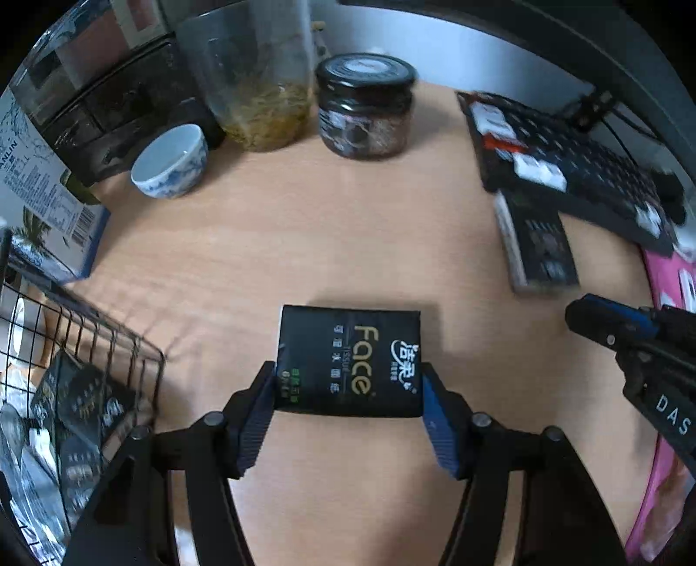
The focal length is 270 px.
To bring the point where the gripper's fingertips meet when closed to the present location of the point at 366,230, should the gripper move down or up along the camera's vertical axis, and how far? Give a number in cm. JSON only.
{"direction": "up", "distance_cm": 7.6}

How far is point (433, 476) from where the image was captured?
116 mm

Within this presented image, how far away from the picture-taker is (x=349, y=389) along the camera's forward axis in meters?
0.101

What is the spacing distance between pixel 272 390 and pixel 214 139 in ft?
0.769

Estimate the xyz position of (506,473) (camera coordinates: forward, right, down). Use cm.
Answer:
(4.7, 4.1, 4.5)

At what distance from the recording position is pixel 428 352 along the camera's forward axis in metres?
0.141

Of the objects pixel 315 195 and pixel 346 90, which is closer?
pixel 346 90

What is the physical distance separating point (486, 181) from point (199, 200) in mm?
225

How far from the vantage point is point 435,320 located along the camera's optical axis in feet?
0.481

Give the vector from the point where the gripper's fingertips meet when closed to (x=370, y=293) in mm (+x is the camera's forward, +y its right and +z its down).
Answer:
(23, 15, -36)

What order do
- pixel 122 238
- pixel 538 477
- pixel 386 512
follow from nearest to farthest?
pixel 538 477, pixel 386 512, pixel 122 238

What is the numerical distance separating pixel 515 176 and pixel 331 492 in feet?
0.805

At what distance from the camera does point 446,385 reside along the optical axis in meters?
0.134

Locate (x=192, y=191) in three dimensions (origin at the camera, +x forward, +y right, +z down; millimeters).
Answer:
(189, -130, -88)

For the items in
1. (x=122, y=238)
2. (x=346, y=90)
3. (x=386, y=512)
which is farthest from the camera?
(x=122, y=238)

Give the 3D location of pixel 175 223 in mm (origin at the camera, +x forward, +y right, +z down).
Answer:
(178, -136, -58)

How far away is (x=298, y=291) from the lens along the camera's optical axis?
0.155 meters

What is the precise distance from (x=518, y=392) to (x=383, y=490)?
97 millimetres

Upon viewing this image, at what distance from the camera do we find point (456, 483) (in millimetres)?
114

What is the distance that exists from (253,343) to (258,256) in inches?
2.20

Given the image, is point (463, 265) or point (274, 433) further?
point (463, 265)

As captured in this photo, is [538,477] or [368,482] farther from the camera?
[368,482]

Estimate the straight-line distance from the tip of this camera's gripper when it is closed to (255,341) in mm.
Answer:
54

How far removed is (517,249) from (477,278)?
0.108 ft

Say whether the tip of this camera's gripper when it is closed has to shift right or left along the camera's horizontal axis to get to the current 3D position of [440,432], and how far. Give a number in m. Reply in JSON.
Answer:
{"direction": "right", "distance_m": 0.032}

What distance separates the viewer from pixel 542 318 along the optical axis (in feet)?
0.471

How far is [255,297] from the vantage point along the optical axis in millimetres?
155
